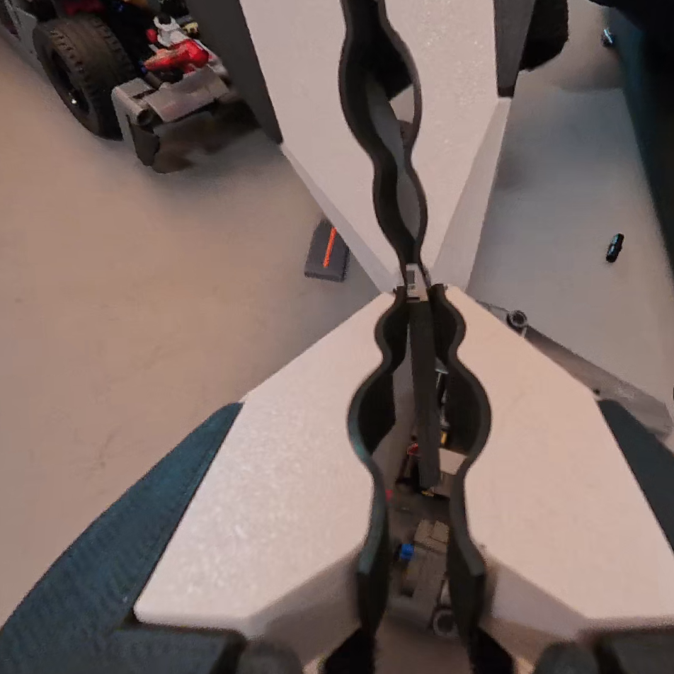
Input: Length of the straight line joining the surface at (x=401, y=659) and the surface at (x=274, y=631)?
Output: ~0.130 metres
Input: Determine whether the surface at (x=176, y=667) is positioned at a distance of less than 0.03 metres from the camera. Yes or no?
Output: No
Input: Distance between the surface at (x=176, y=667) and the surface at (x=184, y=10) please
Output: ~0.298 metres
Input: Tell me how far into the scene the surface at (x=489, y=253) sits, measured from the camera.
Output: ~0.257 metres
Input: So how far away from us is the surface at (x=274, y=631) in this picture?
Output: ~0.064 metres
